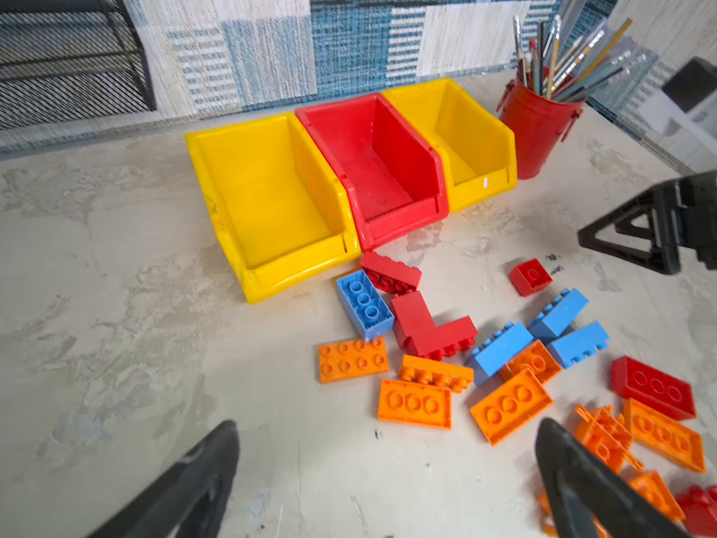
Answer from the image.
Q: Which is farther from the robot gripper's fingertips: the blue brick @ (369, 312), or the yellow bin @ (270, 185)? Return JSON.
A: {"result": "yellow bin"}
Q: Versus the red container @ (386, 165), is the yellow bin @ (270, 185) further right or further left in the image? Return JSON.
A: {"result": "left"}
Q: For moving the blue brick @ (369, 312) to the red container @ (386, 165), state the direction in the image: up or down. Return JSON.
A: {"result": "up"}
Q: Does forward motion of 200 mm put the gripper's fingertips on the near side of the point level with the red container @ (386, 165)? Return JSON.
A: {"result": true}
